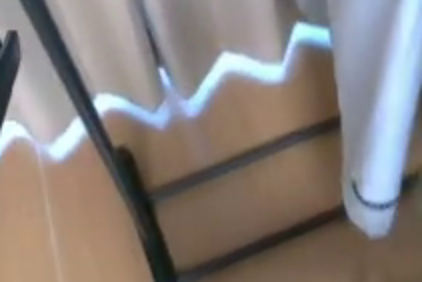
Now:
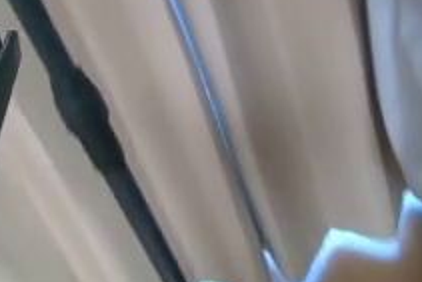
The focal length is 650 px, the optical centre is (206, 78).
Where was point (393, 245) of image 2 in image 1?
[278, 68]
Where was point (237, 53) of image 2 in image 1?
out of view
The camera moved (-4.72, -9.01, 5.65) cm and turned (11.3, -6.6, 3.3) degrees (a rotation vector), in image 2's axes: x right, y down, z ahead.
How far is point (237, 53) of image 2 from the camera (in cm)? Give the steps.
Same point in image 1: out of view, so can't triangulate
Depth by eye: about 83.6 cm
